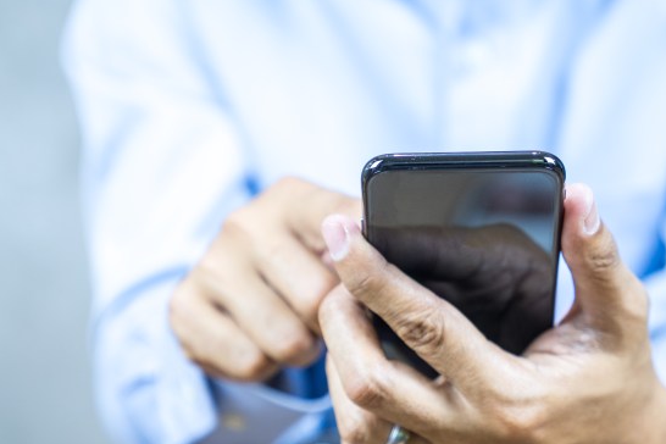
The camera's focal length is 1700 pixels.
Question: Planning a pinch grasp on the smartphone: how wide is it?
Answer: It's about 8 cm across.

